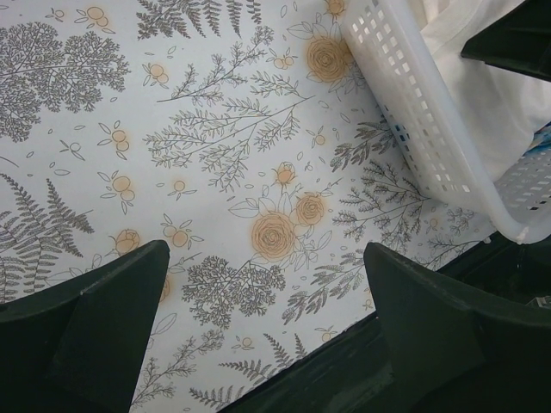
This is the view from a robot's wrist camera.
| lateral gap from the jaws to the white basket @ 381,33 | 85 millimetres right. |
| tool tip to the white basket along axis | 182 millimetres. |
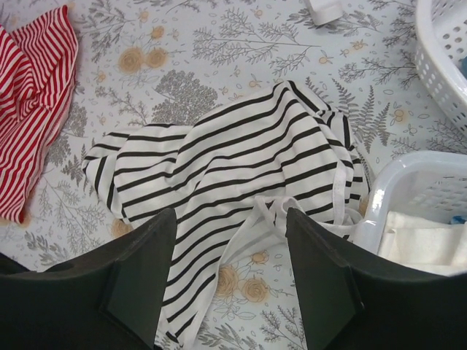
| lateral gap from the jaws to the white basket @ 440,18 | 220 millimetres right. |
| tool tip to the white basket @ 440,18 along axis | 244 millimetres. |
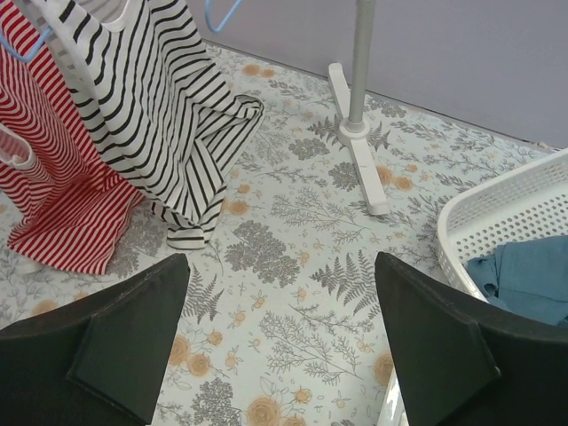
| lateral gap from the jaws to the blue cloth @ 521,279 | 306 millimetres right. |
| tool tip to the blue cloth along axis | 144 millimetres. |
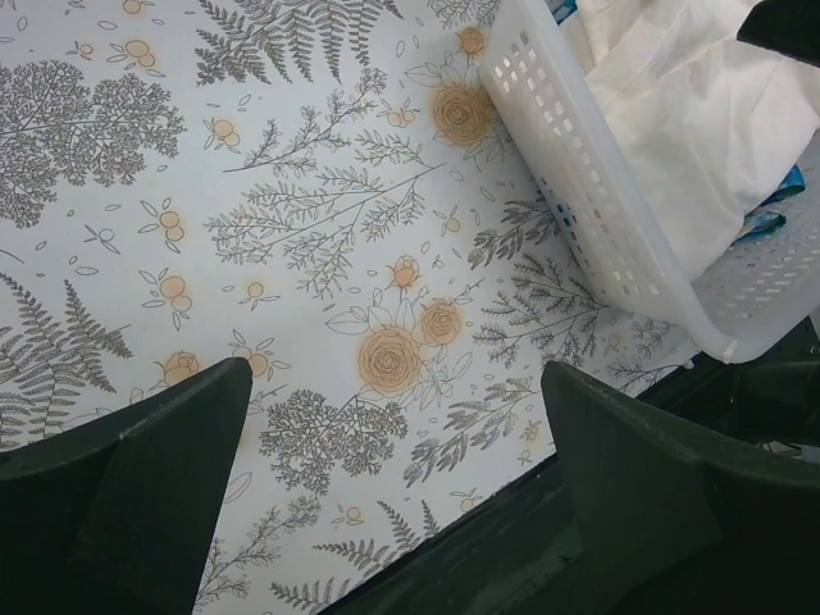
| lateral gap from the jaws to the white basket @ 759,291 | 218 millimetres right. |
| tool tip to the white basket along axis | 121 millimetres. |
